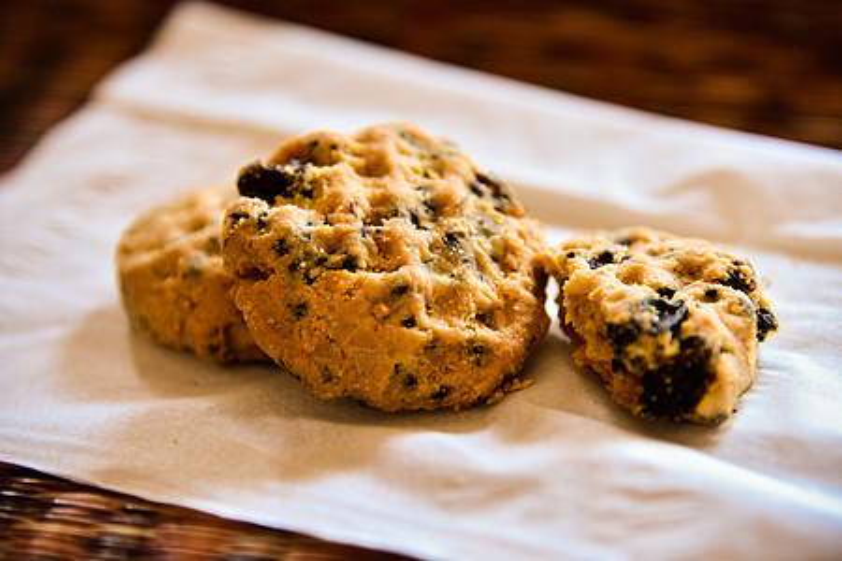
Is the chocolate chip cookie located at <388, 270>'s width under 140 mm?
yep
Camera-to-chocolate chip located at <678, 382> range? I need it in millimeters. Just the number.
232
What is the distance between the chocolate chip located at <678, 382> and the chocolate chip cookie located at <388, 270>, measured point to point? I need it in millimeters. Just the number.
58
